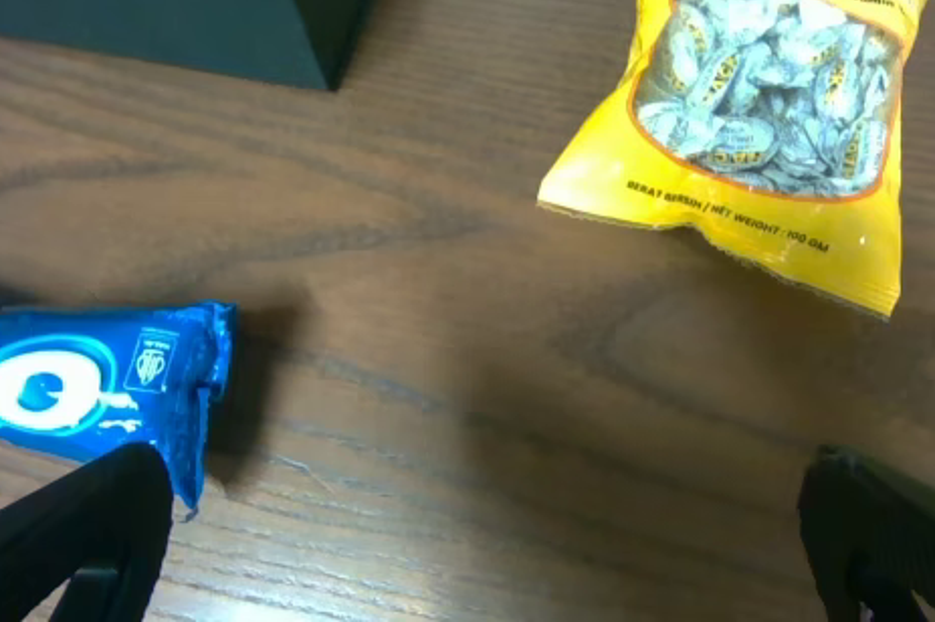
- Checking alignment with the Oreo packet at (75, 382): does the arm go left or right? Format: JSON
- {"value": "left"}
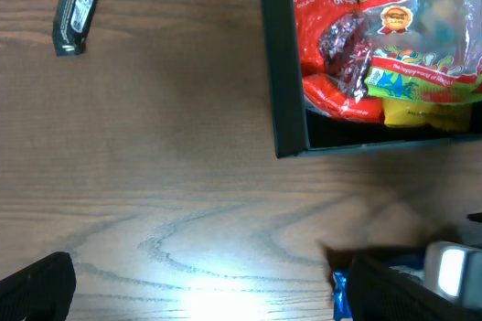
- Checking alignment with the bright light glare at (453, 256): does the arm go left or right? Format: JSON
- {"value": "right"}
